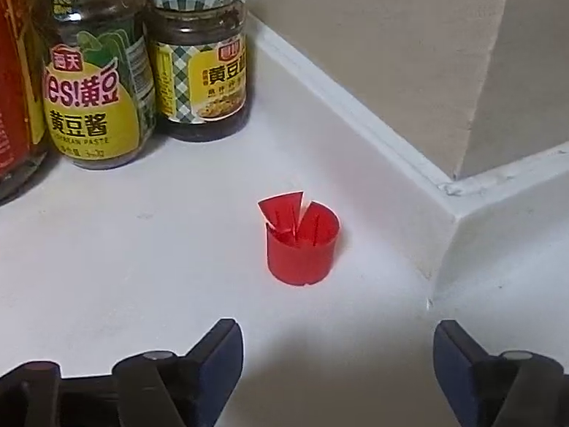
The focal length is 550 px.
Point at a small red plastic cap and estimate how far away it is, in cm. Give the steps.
Pixel: (302, 242)
Edge pixels: (296, 192), (309, 285)
Size in the image = √((309 − 296)² + (285 − 192)²) = 94 px
Actual size ≈ 4.8 cm
Depth = focal length × actual size ÷ size in the image = 550 × 4.8 ÷ 94 = 28.1 cm
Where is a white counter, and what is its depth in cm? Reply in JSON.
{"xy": [77, 292], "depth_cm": 23.7}
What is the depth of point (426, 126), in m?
0.243
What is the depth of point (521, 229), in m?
0.269
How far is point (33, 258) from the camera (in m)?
0.248
